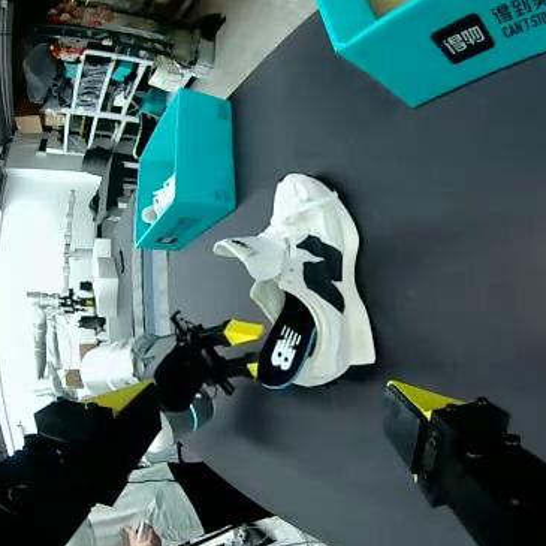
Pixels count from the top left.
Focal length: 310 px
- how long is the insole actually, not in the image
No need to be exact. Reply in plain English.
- Roughly 4 inches.
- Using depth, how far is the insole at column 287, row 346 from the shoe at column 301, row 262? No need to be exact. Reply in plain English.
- I get 4 inches.
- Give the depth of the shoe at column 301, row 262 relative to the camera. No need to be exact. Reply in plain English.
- The shoe at column 301, row 262 sits about 14 inches away.
